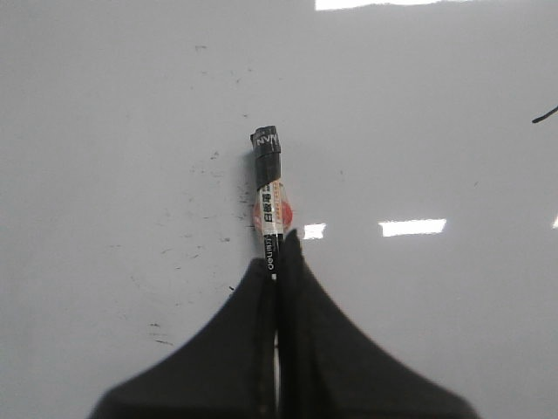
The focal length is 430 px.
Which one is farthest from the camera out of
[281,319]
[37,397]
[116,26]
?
[116,26]

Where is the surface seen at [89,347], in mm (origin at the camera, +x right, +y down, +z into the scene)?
(-142, 117, 321)

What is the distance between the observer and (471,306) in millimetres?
329

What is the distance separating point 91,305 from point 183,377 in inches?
11.68

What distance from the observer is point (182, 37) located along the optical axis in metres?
0.356

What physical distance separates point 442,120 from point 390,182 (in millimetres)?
67

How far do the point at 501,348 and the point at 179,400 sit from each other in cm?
33.8

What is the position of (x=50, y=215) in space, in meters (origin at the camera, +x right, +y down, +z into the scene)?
(-0.178, 0.019, 0.334)

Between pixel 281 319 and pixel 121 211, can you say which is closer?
pixel 281 319

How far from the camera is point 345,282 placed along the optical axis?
331 mm

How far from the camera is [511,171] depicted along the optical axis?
344mm

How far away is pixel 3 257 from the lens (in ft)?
1.082

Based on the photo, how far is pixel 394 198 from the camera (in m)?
0.340

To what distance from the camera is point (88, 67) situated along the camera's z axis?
1.152 feet

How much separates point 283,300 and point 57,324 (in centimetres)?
28.3

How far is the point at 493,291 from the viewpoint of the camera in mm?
331

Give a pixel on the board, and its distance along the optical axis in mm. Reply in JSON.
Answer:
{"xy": [105, 131], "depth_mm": 344}

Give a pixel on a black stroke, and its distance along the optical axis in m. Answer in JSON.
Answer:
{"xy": [545, 116], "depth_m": 0.350}

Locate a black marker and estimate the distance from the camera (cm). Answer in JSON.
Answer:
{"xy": [268, 187], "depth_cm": 31.1}
